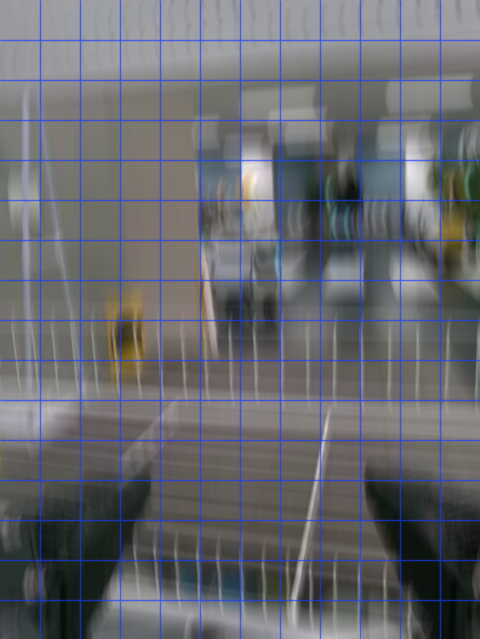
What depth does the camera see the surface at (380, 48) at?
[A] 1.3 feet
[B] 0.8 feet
[A]
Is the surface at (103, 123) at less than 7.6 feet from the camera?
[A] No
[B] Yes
[B]
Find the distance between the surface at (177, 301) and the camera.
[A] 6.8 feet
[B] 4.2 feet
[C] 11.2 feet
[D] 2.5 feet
[A]
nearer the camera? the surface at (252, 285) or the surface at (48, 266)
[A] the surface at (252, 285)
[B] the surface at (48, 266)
[B]
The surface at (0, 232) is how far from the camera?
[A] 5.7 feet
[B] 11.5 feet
[A]
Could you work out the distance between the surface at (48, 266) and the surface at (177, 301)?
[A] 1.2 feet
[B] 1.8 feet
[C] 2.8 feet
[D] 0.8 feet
[B]
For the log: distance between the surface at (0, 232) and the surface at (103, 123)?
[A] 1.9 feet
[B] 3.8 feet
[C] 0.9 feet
[A]
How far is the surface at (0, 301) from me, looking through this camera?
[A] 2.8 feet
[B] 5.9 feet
[B]
